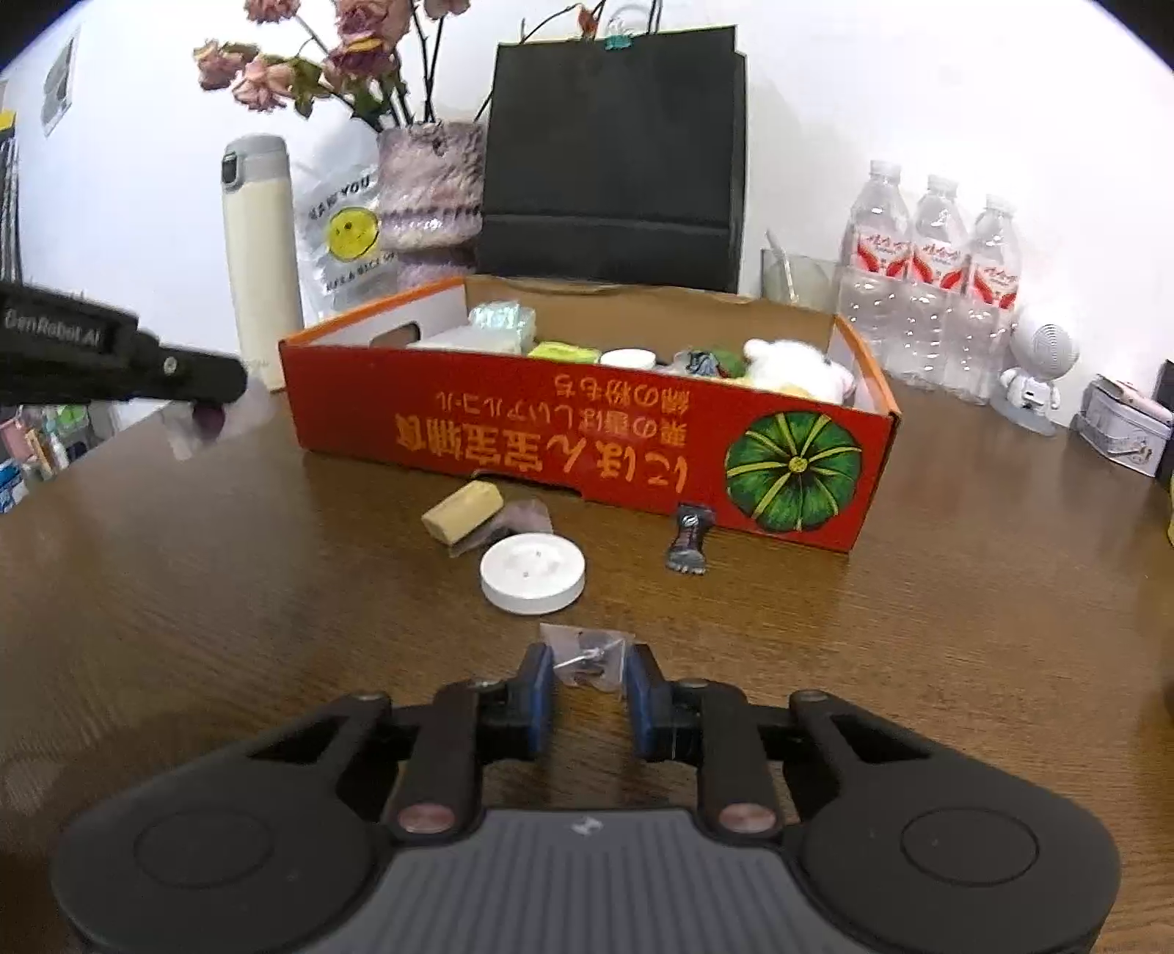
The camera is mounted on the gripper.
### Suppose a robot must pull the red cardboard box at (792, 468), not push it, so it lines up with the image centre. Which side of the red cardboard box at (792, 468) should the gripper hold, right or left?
left

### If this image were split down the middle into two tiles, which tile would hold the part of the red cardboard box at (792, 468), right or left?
right

